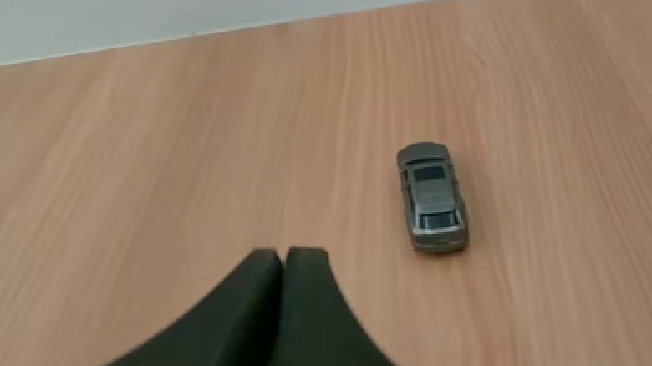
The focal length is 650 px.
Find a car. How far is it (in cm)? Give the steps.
Location: (435, 209)
Endpoints: (403, 203), (459, 192)
Apparent size = sqrt((459 - 403)^2 + (203 - 192)^2) = 57 px
Physical size: about 2.5 cm
Distance from the camera = focal length * physical size / apparent size = 650 * 2.5 / 57 = 28.5 cm
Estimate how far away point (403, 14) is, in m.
0.47
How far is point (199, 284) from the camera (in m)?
0.30
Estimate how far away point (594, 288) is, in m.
0.26
